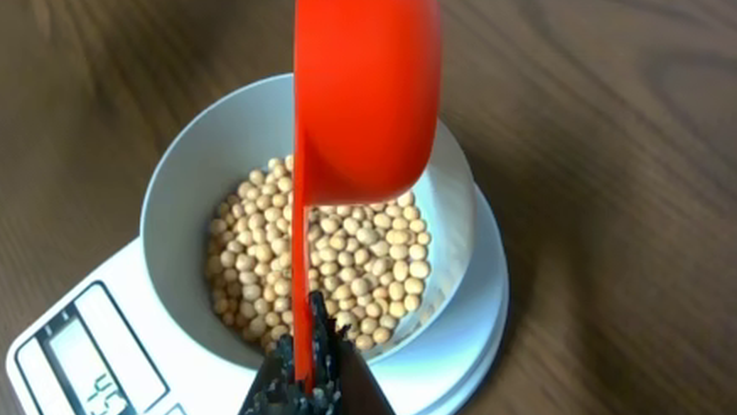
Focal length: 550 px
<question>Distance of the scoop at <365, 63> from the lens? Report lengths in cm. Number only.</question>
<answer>12.1</answer>
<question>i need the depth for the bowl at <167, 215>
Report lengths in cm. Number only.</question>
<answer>20.4</answer>
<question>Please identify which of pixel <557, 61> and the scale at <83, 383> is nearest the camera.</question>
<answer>scale at <83, 383></answer>
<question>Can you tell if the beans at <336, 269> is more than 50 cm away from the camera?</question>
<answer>No.</answer>
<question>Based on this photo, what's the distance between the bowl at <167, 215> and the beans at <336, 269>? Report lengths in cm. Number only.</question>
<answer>6.9</answer>
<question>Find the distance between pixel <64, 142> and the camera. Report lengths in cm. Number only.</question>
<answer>31.2</answer>
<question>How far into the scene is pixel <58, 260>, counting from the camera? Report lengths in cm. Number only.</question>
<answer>27.8</answer>
